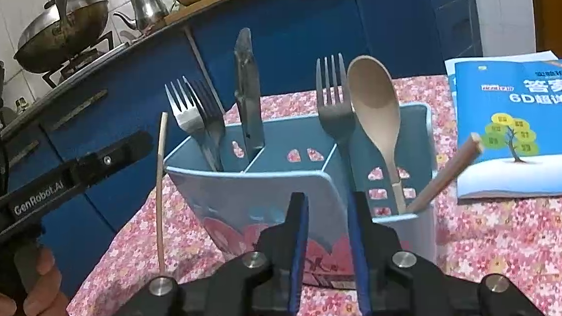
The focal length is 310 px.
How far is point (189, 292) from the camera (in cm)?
6.9
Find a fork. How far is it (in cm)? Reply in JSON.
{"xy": [337, 115], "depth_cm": 20.4}
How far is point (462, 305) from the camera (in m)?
0.063
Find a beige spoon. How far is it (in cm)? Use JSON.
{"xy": [375, 104], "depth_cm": 18.3}
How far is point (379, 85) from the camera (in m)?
0.178
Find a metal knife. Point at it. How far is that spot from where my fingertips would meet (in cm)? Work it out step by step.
Where the fingertips would meet: pixel (328, 208), depth ≈ 12.9 cm
Metal knife: pixel (247, 81), depth ≈ 21.5 cm
Forward = object depth - fingertip depth = 21.5 - 12.9 = 8.6 cm
Right of the fingertips ≈ -5.7 cm
Down from the fingertips ≈ -6.7 cm
Straight-line distance = √(forward² + right² + down²) = √(8.6² + (-5.7)² + (-6.7)²) = 12.3 cm
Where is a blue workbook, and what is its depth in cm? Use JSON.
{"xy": [551, 138], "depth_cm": 24.6}
